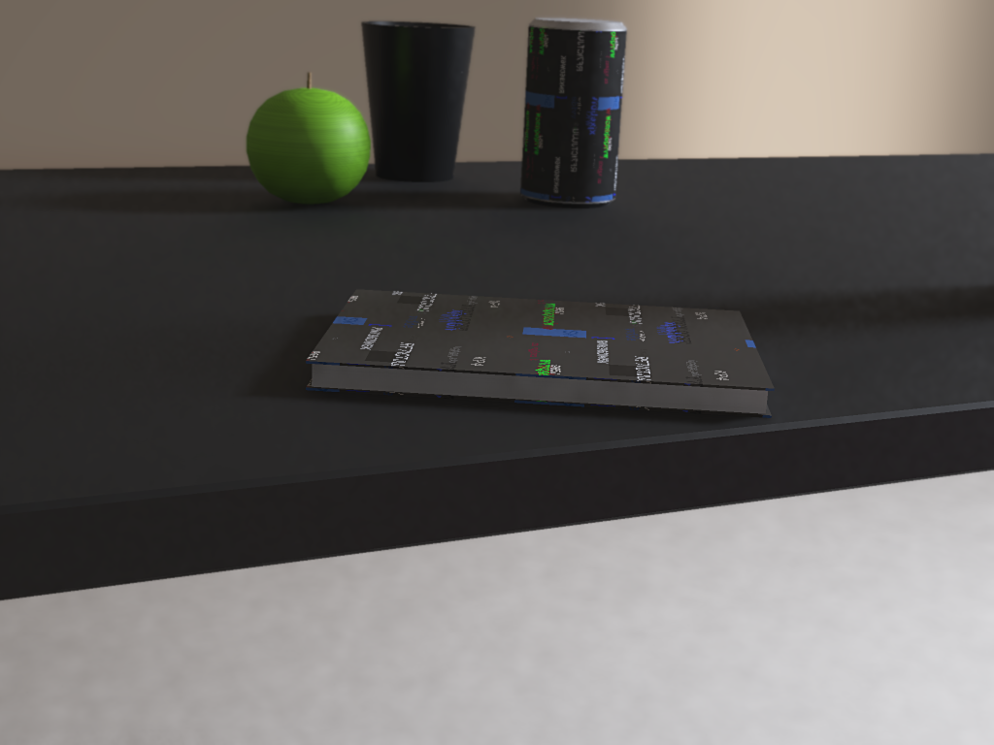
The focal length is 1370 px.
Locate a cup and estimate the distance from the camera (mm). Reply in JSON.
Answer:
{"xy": [416, 96], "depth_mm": 976}

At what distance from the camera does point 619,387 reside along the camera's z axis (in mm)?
507

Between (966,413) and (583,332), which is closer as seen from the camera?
(966,413)

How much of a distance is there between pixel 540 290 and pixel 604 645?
1.608 metres

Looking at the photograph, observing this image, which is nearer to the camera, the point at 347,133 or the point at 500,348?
the point at 500,348

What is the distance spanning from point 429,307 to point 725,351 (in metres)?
0.132

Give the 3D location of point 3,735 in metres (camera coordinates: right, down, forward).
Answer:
(-0.681, 0.502, 1.886)

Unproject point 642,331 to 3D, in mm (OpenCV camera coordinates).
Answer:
(61, -17, 573)

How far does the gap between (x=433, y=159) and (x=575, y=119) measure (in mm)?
138

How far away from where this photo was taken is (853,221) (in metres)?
0.921

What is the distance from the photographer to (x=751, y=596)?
241.2 cm

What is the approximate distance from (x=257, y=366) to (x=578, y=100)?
0.425 metres

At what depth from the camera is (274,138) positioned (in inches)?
33.56

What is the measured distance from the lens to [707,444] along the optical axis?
1.597ft

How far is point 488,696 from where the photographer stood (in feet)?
6.708

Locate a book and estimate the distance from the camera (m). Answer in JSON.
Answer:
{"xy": [543, 353], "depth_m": 0.533}

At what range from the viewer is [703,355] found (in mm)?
540

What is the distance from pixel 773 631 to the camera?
2287mm

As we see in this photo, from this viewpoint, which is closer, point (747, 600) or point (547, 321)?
point (547, 321)
